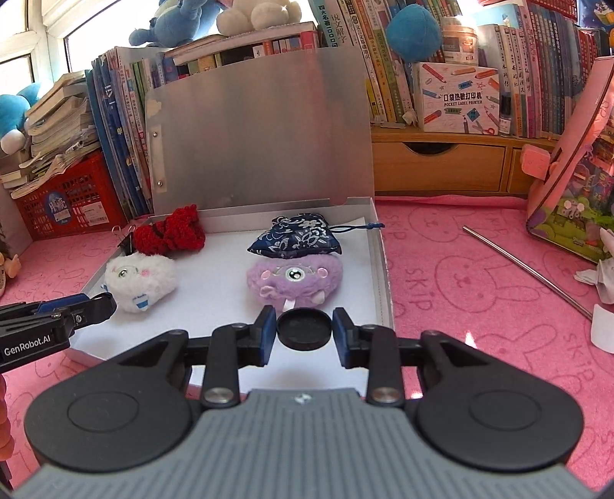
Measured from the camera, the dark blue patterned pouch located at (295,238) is 25.3 cm away.
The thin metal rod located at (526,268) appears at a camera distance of 22.8 cm.
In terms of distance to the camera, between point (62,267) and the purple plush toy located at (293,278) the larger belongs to point (62,267).
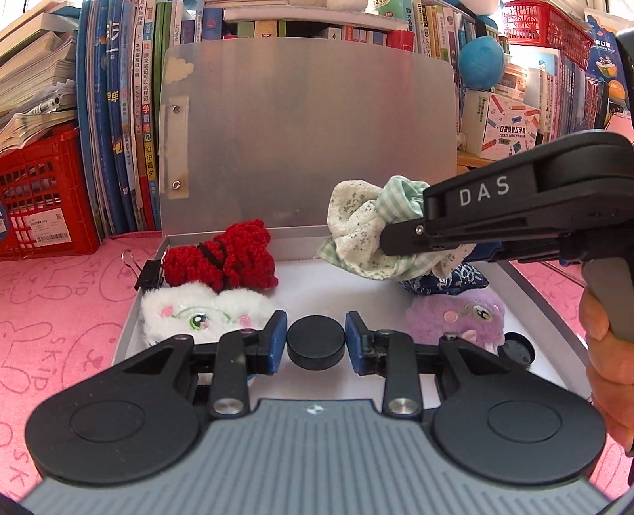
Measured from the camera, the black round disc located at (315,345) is 13.1 cm away.
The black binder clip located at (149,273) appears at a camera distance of 18.8 cm.
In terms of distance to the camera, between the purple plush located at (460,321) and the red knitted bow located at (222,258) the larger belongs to the red knitted bow.
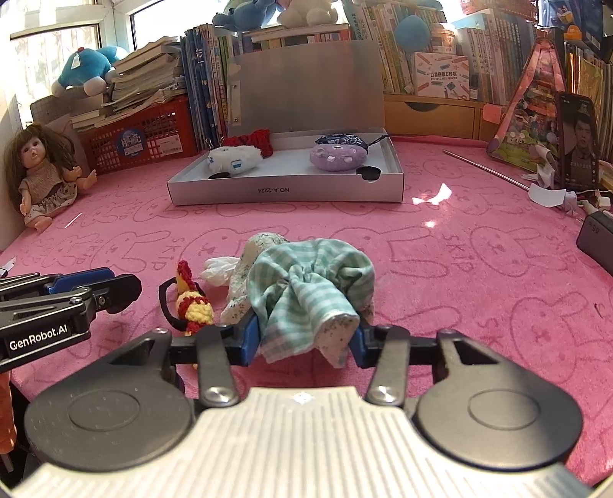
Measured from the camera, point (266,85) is 51.6 cm away.
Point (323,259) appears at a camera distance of 13.1 cm.
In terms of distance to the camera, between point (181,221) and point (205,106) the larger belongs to point (205,106).
